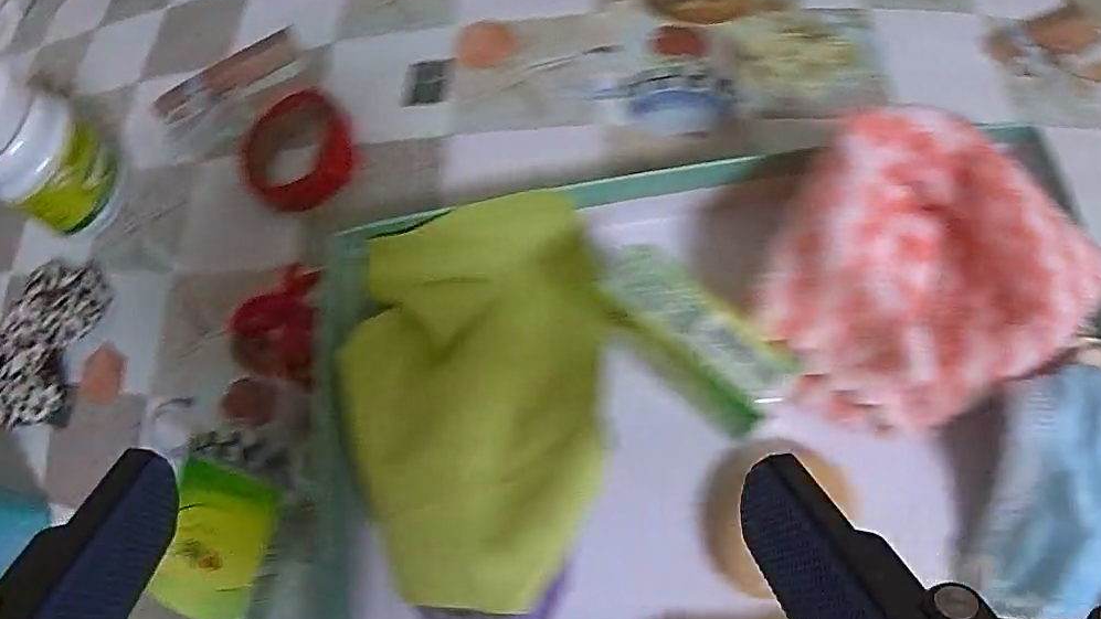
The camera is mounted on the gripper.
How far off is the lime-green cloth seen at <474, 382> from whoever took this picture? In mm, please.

Maybe 216mm.

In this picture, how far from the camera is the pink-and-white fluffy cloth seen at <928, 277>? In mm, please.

189mm from the camera.

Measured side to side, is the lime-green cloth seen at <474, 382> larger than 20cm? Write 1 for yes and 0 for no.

0

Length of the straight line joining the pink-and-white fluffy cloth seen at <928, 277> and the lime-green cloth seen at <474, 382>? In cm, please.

roughly 16cm

